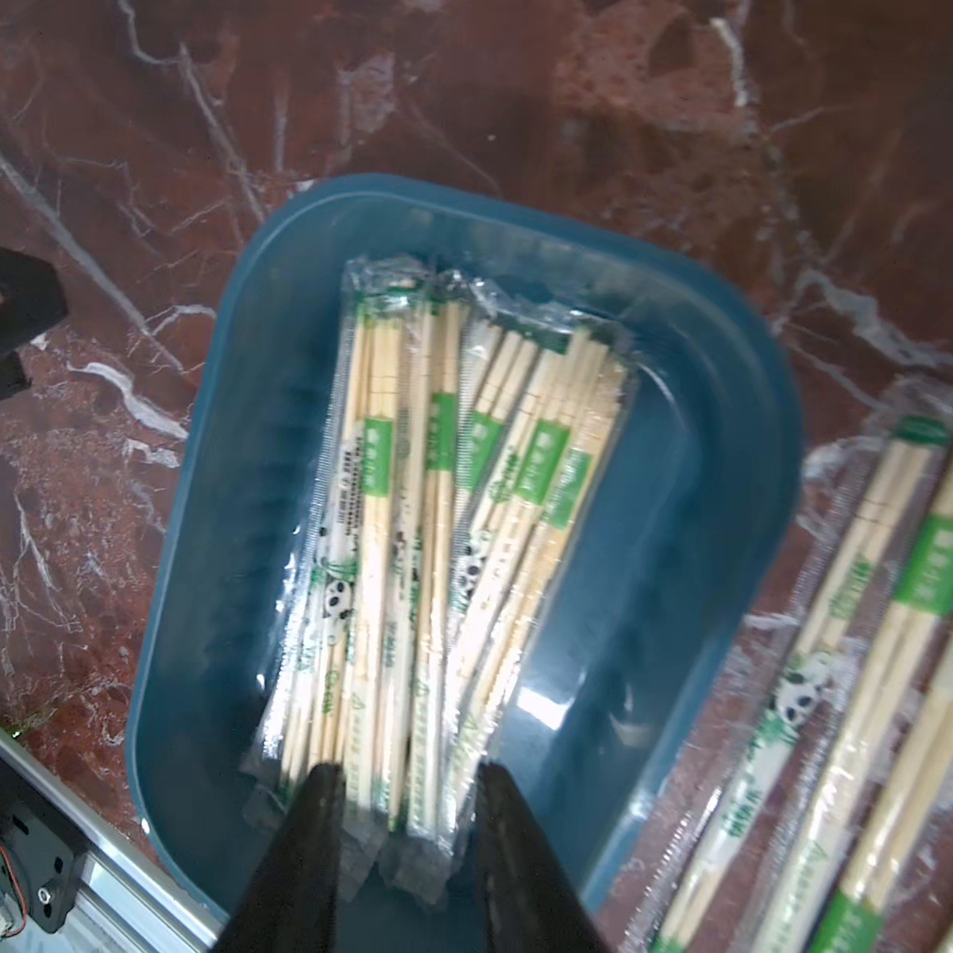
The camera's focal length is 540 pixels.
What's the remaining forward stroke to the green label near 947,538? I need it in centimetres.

About 7.2 cm

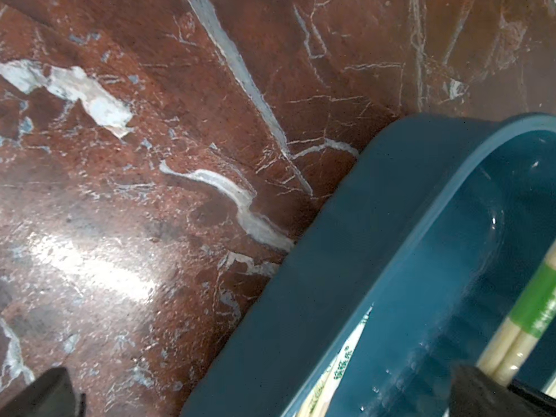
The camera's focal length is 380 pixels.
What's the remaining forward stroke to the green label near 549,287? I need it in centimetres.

About 4.1 cm

